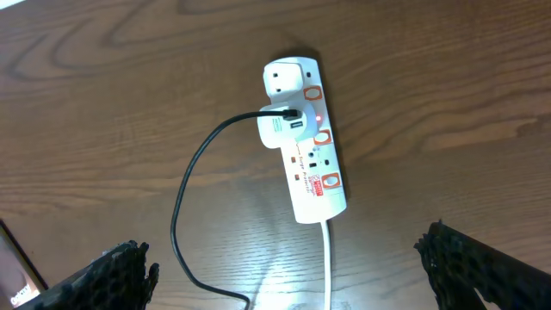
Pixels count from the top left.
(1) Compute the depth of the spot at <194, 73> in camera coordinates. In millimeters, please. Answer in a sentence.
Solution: Looking through the camera, the spot at <194, 73> is about 407 mm away.
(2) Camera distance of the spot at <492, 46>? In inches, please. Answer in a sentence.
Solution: The spot at <492, 46> has a depth from the camera of 12.9 in.
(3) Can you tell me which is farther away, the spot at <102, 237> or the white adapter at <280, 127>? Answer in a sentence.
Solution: Of the spot at <102, 237> and the white adapter at <280, 127>, the more remote from the camera is the spot at <102, 237>.
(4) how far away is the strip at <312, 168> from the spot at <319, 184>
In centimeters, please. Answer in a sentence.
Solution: The distance separating the spot at <319, 184> and the strip at <312, 168> is roughly 2.3 cm.
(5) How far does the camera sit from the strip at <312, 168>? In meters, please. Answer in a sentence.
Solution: The distance from the camera to the strip at <312, 168> is 0.350 m.
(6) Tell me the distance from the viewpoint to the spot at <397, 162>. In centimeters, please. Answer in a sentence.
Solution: The camera is separated from the spot at <397, 162> by 35.5 cm.
